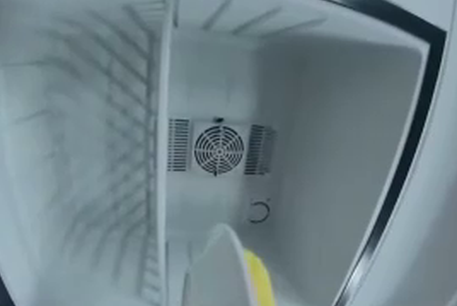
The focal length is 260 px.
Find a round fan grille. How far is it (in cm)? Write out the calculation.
Position in the image: (220, 147)
Endpoints: (201, 132), (235, 166)
Span in pixels = sqrt((235 - 201)^2 + (166 - 132)^2) = 48 px
Actual span: about 7.8 cm
Depth = focal length * actual span / span in pixels = 260 * 7.8 / 48 = 42.2 cm
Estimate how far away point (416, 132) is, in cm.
22.6
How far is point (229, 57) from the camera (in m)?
0.349
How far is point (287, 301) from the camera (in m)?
0.360
